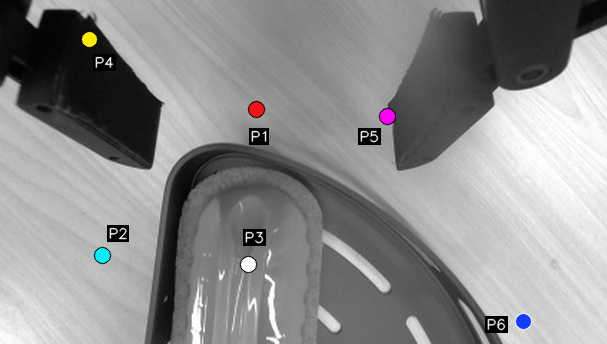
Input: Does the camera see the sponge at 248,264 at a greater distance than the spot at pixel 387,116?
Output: Nope.
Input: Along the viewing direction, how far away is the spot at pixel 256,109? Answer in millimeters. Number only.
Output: 198
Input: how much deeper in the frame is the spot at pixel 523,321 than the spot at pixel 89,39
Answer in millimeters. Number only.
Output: 131
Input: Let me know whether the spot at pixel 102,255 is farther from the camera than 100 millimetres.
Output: Yep.
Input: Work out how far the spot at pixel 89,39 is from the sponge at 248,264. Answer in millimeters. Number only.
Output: 113
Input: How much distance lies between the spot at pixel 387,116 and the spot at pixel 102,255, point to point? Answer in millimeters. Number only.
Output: 199
